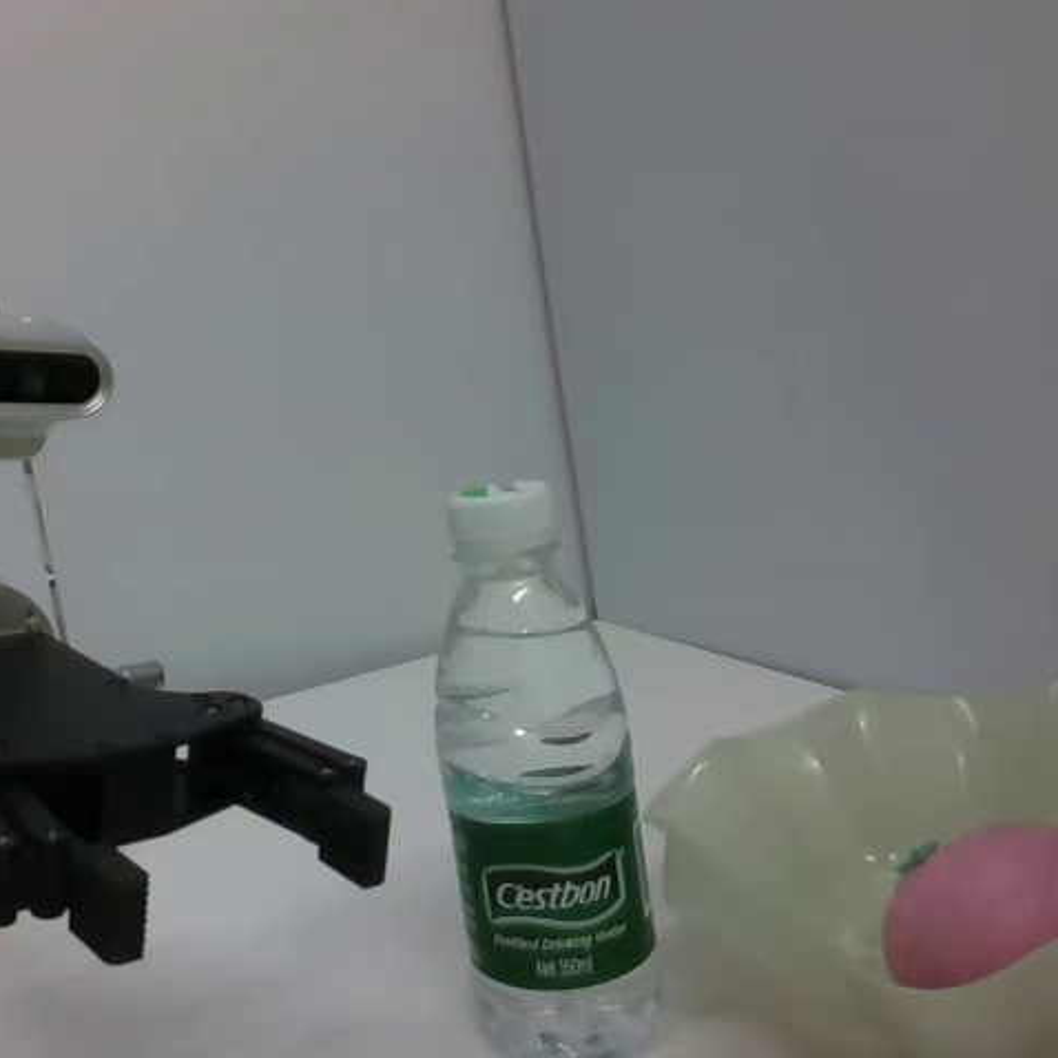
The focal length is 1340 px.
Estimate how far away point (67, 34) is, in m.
0.795
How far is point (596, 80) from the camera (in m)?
0.785
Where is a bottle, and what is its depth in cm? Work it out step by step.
Position in the image: (534, 738)
Edge pixels: (446, 787), (632, 761)
Size in pixels = sqrt((632 - 446)^2 + (787 - 761)^2) = 188 px
Actual size: about 5.7 cm
Distance from the camera = focal length * actual size / size in pixels = 1340 * 5.7 / 188 = 40.6 cm
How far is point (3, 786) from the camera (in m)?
0.320
